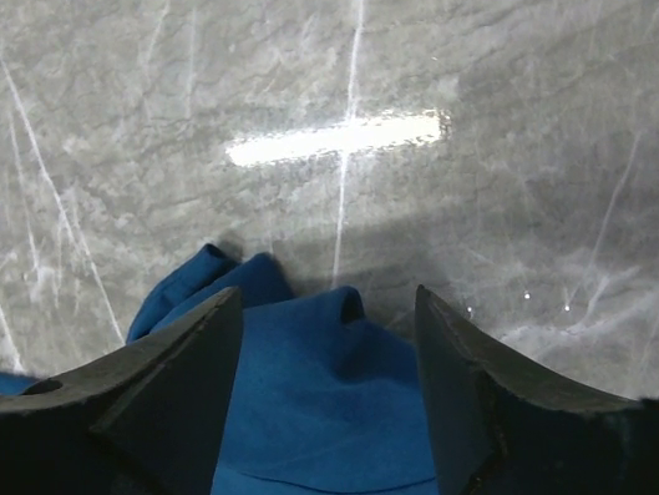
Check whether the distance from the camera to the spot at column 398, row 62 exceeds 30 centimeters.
nope
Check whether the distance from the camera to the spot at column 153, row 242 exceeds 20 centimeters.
yep
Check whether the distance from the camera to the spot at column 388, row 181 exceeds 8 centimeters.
yep
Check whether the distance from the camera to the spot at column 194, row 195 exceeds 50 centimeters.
nope
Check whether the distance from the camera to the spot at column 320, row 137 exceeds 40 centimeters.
nope
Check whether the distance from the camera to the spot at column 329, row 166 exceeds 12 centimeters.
yep
